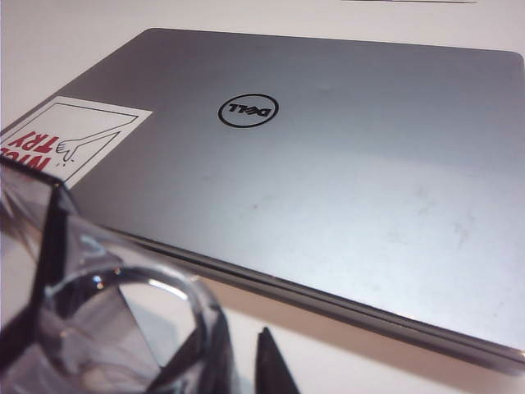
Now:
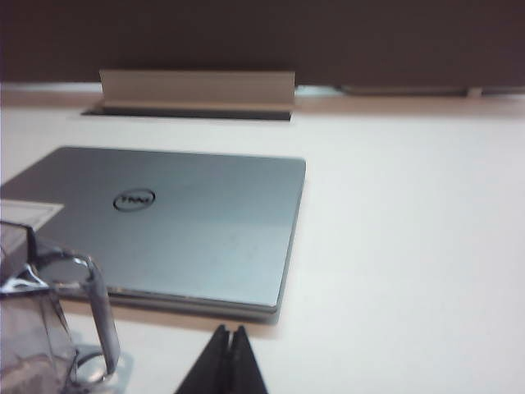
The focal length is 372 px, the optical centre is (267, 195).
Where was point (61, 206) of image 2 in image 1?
[149, 113]
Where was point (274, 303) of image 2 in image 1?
out of view
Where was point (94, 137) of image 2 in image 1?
[191, 19]
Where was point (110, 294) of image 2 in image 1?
[217, 269]
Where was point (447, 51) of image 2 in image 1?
out of view
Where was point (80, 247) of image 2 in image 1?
[173, 181]
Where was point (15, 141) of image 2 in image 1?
[100, 24]
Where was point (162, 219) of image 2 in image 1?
[293, 145]
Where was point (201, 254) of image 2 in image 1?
[366, 216]
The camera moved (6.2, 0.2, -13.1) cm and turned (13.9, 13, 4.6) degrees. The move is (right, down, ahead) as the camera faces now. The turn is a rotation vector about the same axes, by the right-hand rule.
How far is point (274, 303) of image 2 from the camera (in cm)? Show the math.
Match in image 1: out of view, so can't triangulate
Depth ≈ 25.6 cm
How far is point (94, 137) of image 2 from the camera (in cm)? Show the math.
Match in image 1: (191, 19)
Lens distortion: small
Without the rotation = (191, 19) rotated by (-13.9, -13, -4.6) degrees = (96, 121)
Disparity in y = 121 − 137 = -16 px
Pixels from centre = 121 − 195 = -74 px
Depth = (focal length × move down − pixels from centre × move ahead) / disparity = (372 × 0.2 − (-74) × (-13.1)) / (-16) = (74.4 − 969.4) / (-16) = -895 / (-16) = 55.9 cm
